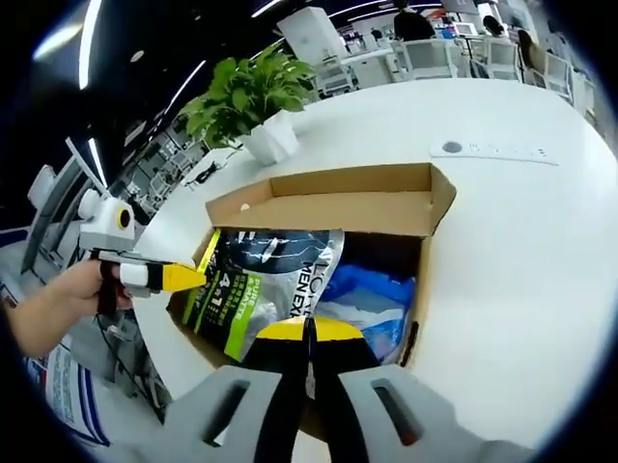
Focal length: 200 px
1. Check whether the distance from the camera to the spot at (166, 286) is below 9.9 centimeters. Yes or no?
No
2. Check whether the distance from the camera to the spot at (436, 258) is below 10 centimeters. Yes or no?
No
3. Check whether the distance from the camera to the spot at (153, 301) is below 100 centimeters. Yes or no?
Yes
